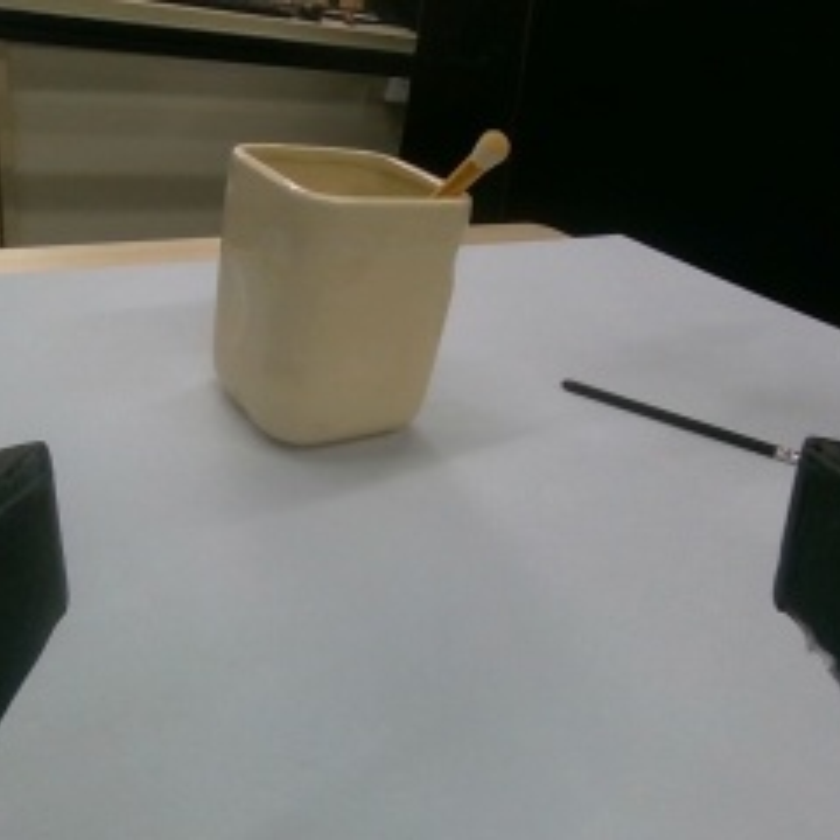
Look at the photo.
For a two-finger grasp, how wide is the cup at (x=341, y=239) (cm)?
9.7 cm.
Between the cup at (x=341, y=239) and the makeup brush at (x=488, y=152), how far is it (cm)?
7.1 cm.
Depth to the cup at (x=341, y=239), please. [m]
0.274 m.
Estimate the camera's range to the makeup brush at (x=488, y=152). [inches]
11.5 in.
